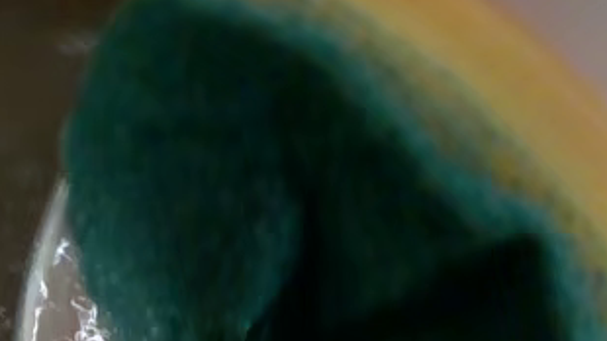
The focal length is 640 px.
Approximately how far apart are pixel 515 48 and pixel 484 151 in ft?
0.07

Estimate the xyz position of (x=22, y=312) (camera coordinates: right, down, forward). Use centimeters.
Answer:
(-4.6, 2.3, 9.8)

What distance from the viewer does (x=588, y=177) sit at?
112 millimetres

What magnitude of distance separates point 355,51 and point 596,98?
47mm

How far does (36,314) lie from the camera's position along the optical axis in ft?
0.32

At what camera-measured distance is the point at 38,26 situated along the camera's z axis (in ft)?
0.30

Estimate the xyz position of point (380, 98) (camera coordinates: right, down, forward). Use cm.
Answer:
(1.1, -1.0, 9.5)

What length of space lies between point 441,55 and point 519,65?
0.02m

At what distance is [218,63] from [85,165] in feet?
0.08

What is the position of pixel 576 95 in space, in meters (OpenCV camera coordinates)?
(0.046, -0.013, 0.113)

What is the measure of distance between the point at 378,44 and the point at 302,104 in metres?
0.01

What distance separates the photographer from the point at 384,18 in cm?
9.8

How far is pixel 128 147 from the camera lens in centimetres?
9.3

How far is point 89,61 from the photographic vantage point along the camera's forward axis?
0.09 meters

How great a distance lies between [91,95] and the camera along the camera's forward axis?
0.09 m

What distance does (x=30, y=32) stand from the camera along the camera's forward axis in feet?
0.29

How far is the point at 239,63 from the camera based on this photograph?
3.64 inches
